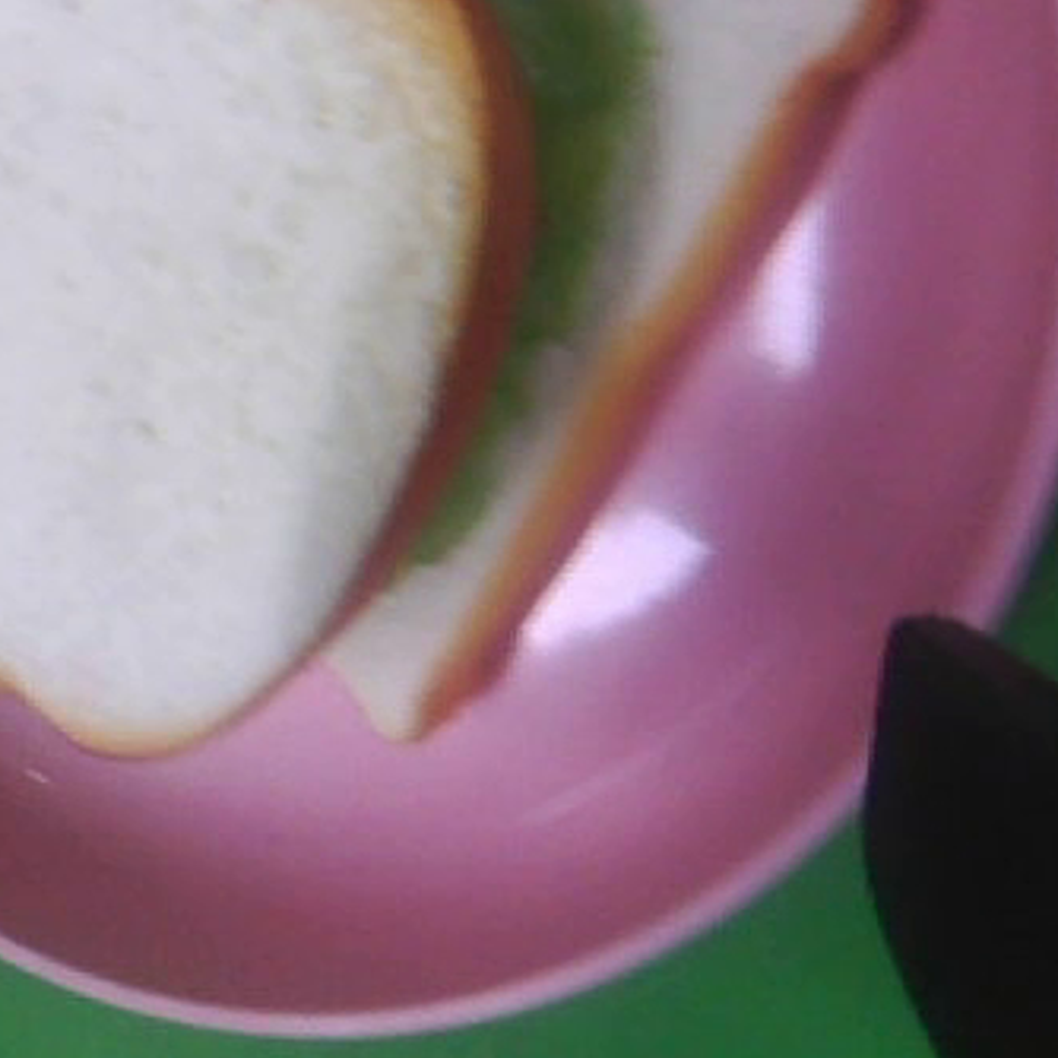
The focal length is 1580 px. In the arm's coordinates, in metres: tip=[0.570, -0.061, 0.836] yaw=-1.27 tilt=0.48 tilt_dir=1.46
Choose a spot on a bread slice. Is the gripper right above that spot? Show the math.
Bread slice: at (14, 213)
Spot straight below the gripper: (665, 481)
Offset right in the image ~ -0.064 m
Offset up in the image ~ 0.034 m
Image right, in the arm's axes = (cos(yaw), sin(yaw)) = (cos(-1.27), sin(-1.27)) = (0.296, -0.955)
Image up, in the arm's axes = (-sin(yaw), cos(yaw)) = (0.955, 0.296)
Move = offset right * image right + offset up * image up = -0.064 * (0.296, -0.955) + 0.034 * (0.955, 0.296) = (0.014, 0.071) m
Goal = tip + move = (0.570, -0.061) + (0.014, 0.071) = (0.584, 0.010) m
Distance to move = sqrt(0.014**2 + 0.071**2) = 0.072 m
Lined up (within 0.02 m)? 0.072 >= 0.02, so no
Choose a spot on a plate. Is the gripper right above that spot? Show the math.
Plate: at (847, 467)
Spot straight below the gripper: (665, 481)
Offset right in the image ~ 0.022 m
Offset up in the image ~ 0.006 m
Image right, in the arm's axes = (cos(yaw), sin(yaw)) = (cos(-1.27), sin(-1.27)) = (0.296, -0.955)
Image up, in the arm's axes = (-sin(yaw), cos(yaw)) = (0.955, 0.296)
Move = offset right * image right + offset up * image up = 0.022 * (0.296, -0.955) + 0.006 * (0.955, 0.296) = (0.012, -0.019) m
Goal = tip + move = (0.570, -0.061) + (0.012, -0.019) = (0.582, -0.080) m
Distance to move = sqrt(0.012**2 + (-0.019)**2) = 0.022 m
Lined up (within 0.02 m)? 0.022 >= 0.02, so no
